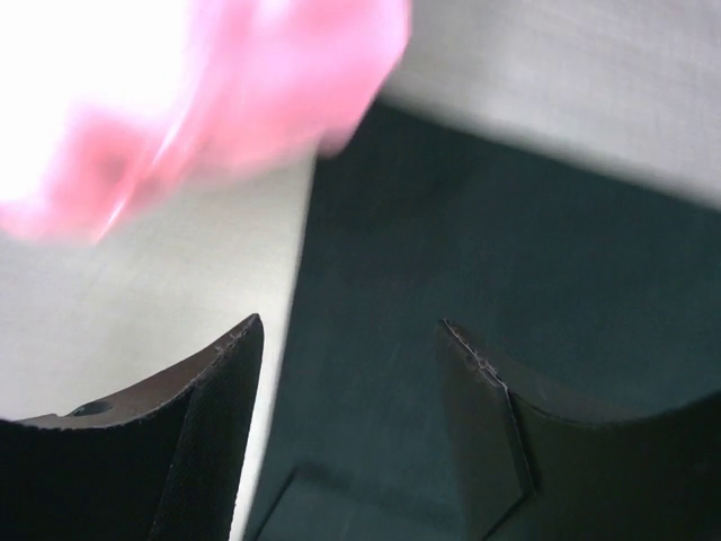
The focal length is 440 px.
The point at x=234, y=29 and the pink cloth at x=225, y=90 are 1.4 centimeters apart.
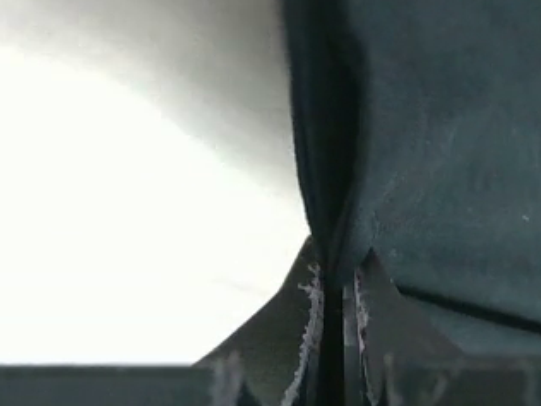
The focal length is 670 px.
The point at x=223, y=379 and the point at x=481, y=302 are 27.7 centimeters apart.
